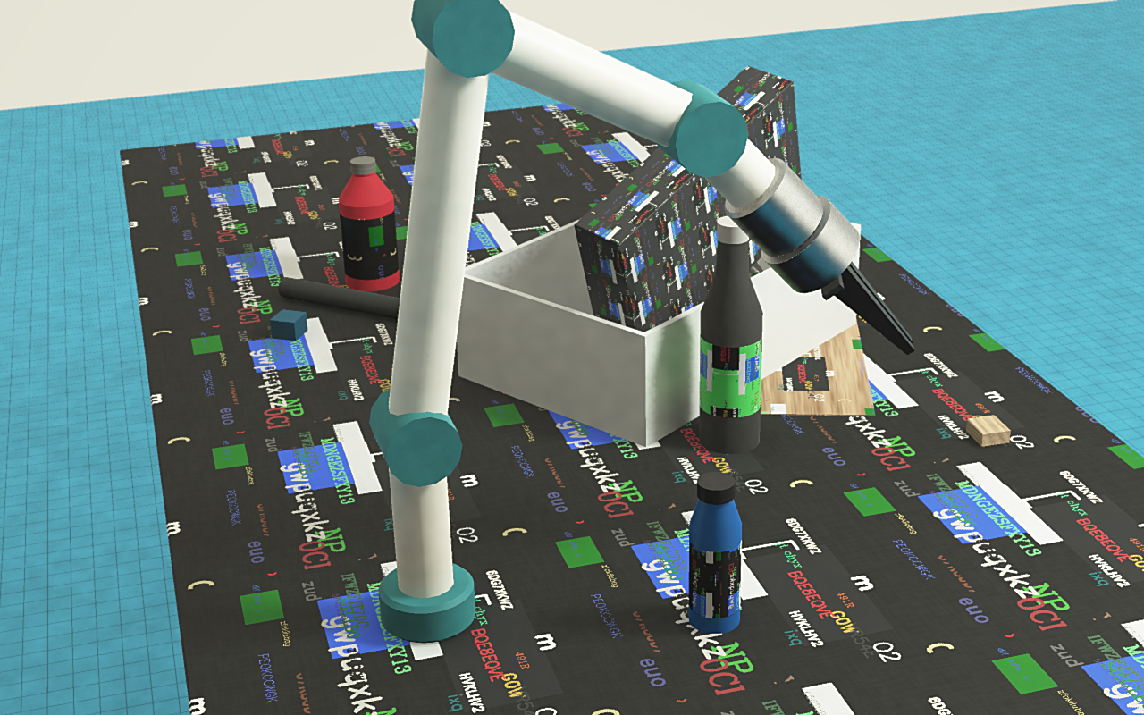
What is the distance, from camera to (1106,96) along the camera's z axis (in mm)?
5628

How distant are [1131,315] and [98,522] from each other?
2.431m

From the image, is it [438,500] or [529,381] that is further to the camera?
[529,381]

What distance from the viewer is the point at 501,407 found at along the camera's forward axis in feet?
5.656

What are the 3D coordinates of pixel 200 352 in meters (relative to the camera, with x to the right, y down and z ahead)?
(-0.418, -0.006, 1.866)

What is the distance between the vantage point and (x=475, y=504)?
1543 mm

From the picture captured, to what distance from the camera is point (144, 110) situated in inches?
226.94

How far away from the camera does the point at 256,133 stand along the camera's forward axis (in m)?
5.487

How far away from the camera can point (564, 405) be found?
1.694m

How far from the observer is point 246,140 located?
2.576m

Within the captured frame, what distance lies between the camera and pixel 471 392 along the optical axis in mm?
1756

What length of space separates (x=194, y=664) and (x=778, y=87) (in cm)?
82.5

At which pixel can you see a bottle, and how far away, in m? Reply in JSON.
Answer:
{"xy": [368, 230], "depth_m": 1.982}

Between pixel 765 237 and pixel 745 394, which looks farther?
pixel 745 394

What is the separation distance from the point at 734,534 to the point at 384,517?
0.370 metres

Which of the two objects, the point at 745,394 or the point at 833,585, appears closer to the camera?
the point at 833,585

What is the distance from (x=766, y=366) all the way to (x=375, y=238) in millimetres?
518

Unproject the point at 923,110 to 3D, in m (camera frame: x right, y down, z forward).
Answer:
(1.176, -0.826, 5.540)
